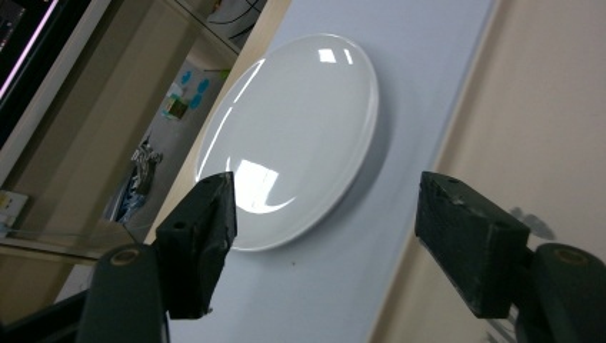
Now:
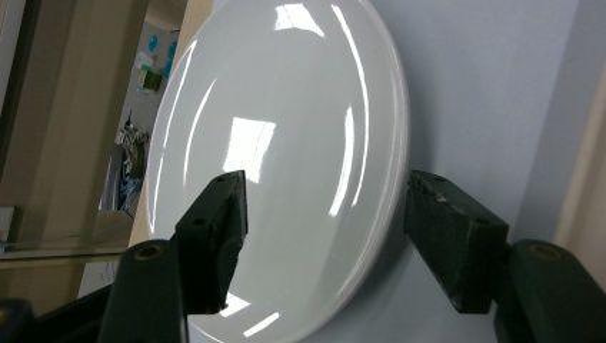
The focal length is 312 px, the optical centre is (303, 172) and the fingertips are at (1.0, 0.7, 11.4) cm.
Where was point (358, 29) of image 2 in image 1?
[358, 67]
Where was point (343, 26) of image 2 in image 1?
[350, 64]
